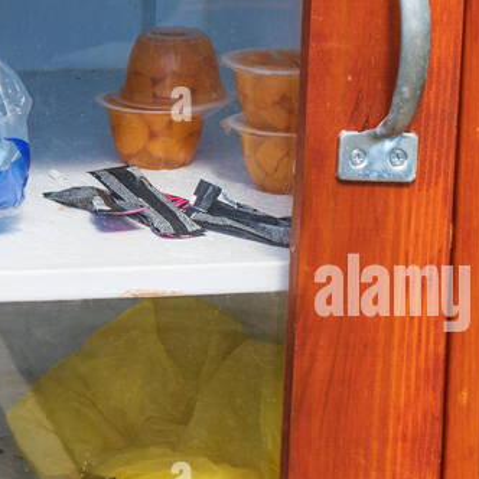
Quick one: depth of the yellow plastic bag?
Answer:
~6.0 feet
